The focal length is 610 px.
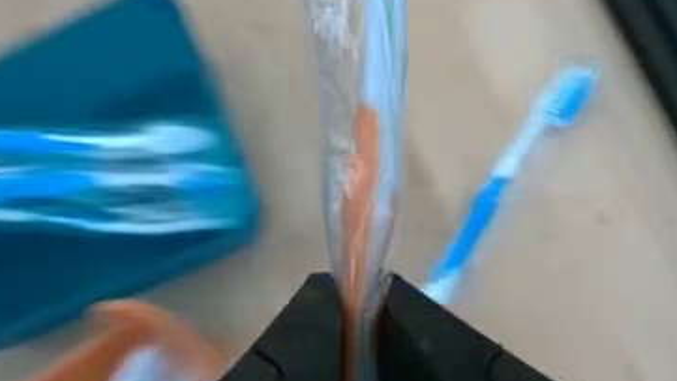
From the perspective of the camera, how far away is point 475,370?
0.229 feet

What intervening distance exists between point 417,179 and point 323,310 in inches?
8.60

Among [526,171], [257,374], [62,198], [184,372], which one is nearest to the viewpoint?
[257,374]

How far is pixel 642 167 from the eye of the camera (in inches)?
11.46

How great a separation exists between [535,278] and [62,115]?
0.747 ft

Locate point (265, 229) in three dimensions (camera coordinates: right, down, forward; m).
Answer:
(-0.037, 0.020, 0.305)

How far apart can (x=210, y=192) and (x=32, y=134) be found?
8.2 cm

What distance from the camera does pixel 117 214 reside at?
26.3cm

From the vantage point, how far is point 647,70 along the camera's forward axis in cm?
29.8

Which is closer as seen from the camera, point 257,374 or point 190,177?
point 257,374

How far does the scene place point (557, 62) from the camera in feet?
1.001

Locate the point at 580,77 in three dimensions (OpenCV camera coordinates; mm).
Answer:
(114, -54, 301)

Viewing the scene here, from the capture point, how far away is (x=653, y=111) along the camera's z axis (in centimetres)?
29.5

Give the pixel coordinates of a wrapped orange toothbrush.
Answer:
(359,77)

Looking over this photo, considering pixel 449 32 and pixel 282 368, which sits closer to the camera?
pixel 282 368

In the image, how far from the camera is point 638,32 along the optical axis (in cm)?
29.7

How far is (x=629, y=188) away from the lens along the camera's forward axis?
290mm

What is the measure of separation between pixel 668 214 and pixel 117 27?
0.861ft
